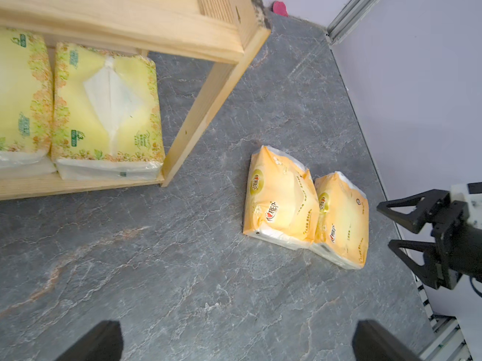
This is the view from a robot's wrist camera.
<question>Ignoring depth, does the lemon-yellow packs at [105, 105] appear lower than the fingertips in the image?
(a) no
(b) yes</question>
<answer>(a)</answer>
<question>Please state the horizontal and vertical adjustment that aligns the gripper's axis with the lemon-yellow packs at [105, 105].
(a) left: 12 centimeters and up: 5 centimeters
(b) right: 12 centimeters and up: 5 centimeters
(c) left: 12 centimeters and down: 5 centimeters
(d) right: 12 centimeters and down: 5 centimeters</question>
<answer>(a)</answer>
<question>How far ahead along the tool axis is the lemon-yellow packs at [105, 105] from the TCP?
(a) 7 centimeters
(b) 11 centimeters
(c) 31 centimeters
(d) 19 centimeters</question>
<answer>(d)</answer>
